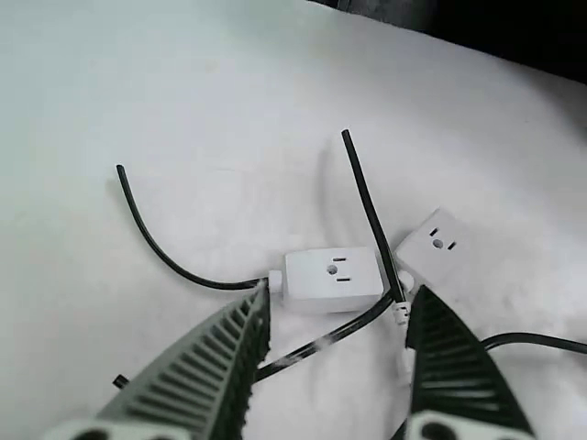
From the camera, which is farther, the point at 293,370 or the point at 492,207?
the point at 492,207

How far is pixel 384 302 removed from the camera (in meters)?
0.195

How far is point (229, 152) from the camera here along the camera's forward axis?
252 millimetres

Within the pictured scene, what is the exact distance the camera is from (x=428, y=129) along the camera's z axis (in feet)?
0.923

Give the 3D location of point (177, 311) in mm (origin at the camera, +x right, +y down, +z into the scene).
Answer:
(-51, 45, 194)

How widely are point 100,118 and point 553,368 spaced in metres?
0.281

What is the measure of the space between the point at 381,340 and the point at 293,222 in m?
0.076

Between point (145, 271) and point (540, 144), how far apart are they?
0.873ft

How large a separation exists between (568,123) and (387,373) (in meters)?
0.236

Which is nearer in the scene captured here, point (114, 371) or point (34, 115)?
point (114, 371)

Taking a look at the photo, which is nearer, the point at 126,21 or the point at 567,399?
the point at 567,399

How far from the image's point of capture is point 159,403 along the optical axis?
0.275ft

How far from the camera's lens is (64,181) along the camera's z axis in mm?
226

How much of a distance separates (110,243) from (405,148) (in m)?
0.187

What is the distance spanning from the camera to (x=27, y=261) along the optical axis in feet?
0.655

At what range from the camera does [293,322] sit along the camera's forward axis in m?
0.195

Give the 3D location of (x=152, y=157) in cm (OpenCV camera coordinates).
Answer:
(-7.7, -3.4, 24.2)

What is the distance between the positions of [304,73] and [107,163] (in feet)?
0.481

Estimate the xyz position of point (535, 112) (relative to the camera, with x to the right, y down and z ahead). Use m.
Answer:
(0.180, -0.074, 0.302)

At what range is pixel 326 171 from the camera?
253 mm

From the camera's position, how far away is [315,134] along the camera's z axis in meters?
0.268
